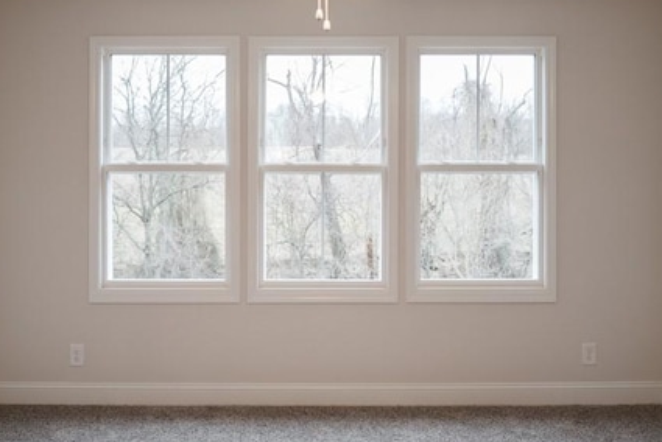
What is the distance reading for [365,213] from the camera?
425 centimetres

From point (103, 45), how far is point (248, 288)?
174 centimetres

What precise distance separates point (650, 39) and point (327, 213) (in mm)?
2255

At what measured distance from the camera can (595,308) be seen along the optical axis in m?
4.18

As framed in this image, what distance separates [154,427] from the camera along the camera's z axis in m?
3.78

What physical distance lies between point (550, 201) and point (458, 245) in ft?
2.03

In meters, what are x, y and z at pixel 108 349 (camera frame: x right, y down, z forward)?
(-1.40, 0.81, 4.17)

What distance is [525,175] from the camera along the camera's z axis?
424 cm

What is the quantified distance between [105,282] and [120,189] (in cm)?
60

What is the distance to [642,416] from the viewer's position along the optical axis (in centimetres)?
397

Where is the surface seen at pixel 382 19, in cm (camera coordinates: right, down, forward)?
(32, -124, 419)

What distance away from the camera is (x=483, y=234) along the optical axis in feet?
14.0

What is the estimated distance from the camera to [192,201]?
13.9 ft

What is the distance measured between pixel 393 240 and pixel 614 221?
137cm

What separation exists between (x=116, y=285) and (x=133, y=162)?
777mm

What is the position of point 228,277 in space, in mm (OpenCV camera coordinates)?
(-643, 357, 4182)

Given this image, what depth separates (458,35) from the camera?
4.19m

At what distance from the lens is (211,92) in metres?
4.25
